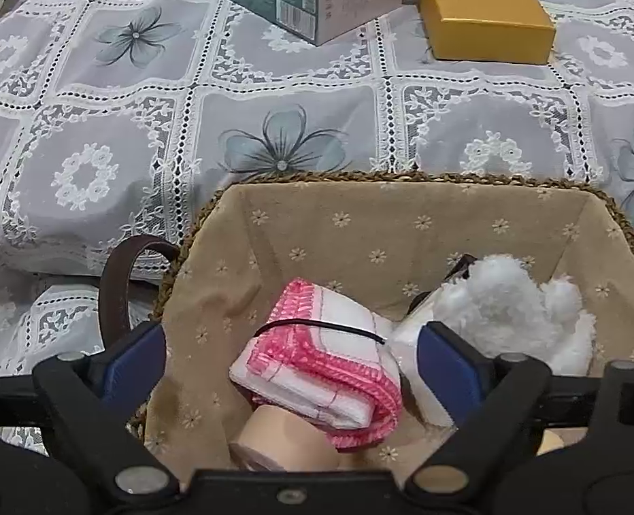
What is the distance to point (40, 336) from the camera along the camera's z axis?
0.299m

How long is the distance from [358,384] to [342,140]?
14.0 centimetres

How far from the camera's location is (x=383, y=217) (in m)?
0.288

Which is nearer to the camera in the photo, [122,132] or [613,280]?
[613,280]

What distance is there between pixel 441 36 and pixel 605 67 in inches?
5.60

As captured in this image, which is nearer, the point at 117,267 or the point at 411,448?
the point at 117,267

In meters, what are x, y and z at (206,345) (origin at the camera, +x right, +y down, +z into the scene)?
(-0.052, 0.042, 0.236)

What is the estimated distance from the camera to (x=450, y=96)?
0.299 metres

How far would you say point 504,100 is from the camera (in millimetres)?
294

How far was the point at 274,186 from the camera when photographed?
0.920 feet

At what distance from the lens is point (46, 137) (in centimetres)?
30.1

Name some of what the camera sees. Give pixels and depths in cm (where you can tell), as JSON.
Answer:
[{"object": "flower-patterned lace cover", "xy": [290, 123]}, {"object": "pale roll", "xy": [256, 443], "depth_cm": 21.9}, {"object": "folded pink-and-white cloth", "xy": [324, 375], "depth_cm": 23.1}, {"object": "white plush toy", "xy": [514, 307], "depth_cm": 22.8}, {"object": "gold box", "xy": [487, 18], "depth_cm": 30.8}, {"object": "woven basket", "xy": [426, 184], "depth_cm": 27.9}]

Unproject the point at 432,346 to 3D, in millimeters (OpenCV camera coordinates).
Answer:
(31, 24, 133)

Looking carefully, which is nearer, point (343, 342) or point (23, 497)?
point (23, 497)

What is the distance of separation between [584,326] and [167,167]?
0.248m

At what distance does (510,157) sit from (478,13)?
0.110 m

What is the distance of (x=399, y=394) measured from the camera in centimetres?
24.2

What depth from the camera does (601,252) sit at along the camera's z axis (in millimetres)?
261
